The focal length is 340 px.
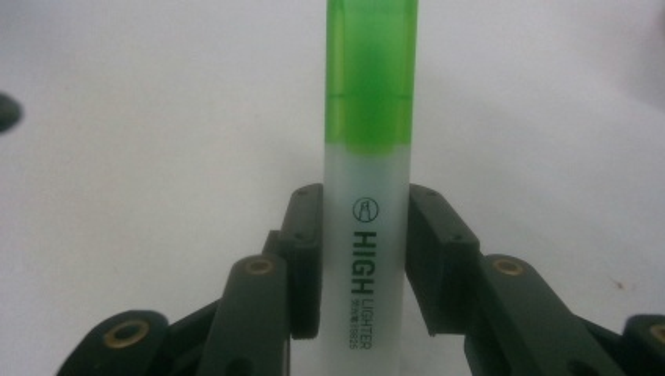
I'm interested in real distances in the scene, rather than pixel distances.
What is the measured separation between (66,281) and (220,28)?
157 millimetres

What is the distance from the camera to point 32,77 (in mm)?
201

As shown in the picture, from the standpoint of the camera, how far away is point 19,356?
14.8 cm

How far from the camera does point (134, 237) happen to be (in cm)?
16.3

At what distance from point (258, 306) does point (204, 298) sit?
4.11 inches

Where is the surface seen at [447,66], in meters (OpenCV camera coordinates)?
(0.062, -0.065, 0.180)

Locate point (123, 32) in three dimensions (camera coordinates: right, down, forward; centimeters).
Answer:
(-12.8, -9.7, 20.8)

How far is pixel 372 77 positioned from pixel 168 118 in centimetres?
14.2

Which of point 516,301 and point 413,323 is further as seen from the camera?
point 413,323

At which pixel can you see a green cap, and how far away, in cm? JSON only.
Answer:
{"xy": [370, 79], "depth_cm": 8.1}

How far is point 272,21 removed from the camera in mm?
201

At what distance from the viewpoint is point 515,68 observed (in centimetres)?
17.7

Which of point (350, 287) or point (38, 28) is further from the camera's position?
point (38, 28)

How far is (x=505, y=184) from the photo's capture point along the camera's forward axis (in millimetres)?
157

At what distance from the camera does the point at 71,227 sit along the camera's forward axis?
6.58 inches

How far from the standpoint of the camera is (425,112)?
172 mm

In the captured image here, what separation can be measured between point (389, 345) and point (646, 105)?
0.17 m

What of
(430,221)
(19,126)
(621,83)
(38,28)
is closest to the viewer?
(430,221)
